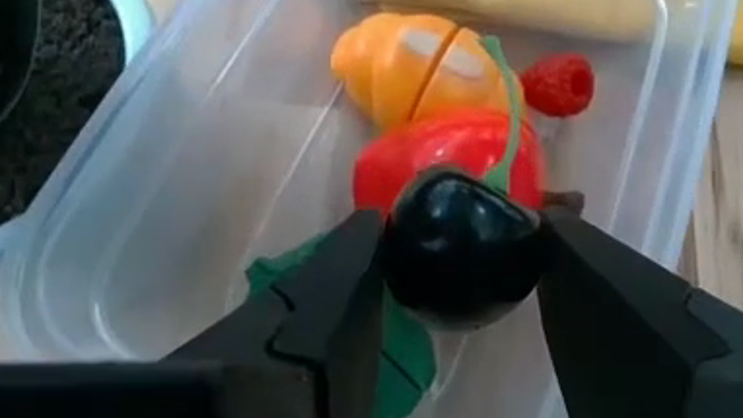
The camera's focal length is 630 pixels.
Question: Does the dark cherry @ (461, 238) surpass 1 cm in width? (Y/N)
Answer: Y.

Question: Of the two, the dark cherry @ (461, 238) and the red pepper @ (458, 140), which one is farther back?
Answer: The red pepper.

